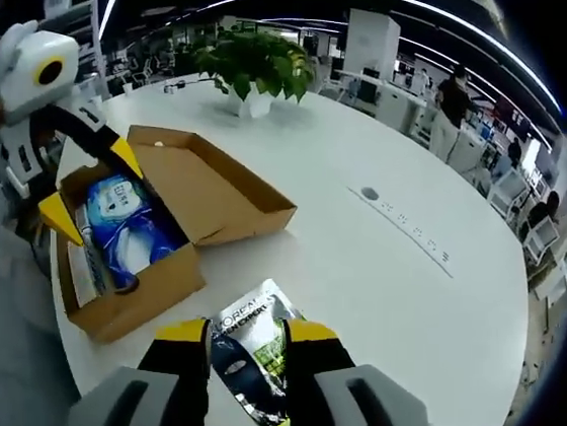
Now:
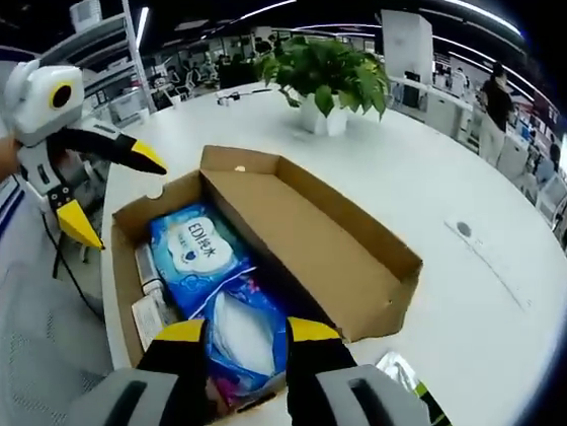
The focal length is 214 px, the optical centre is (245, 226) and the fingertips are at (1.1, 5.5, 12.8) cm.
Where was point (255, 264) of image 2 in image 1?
[151, 207]
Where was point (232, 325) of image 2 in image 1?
[129, 246]
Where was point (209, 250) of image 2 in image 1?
[125, 201]
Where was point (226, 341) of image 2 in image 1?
[122, 256]
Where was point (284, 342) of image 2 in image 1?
[158, 254]
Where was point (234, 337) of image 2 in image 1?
[128, 253]
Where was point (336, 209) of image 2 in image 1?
[228, 171]
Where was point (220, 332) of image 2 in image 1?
[121, 251]
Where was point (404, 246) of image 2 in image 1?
[279, 195]
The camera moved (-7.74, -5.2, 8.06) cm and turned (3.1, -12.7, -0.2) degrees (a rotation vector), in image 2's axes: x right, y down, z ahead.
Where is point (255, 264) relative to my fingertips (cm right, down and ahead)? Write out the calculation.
Same point in image 1: (151, 207)
Lens distortion: too large to triangulate
Depth ≈ 22.5 cm
Right of the camera = (x - centre x) × depth / focal length = (255 - 245) × 22.5 / 214 = 1.1 cm
Down from the camera = (y - centre y) × depth / focal length = (264 - 226) × 22.5 / 214 = 4.0 cm
From the fingertips = (right, down, depth) - fingertips = (1.1, 4.0, 22.5) - (1.1, 5.5, 12.8) = (0.0, -1.5, 9.7) cm
Would closing now pinch that exact spot? no
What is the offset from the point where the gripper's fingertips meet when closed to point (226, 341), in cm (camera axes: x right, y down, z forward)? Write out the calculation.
Same point in image 1: (122, 256)
Lens distortion: too large to triangulate
Depth ≈ 16.7 cm
Right of the camera ≈ -1.7 cm
Down from the camera ≈ 10.0 cm
From the fingertips = (right, down, depth) - fingertips = (-1.7, 10.0, 16.7) - (1.1, 5.5, 12.8) = (-2.8, 4.5, 3.9) cm
Would closing now pinch that exact spot? no
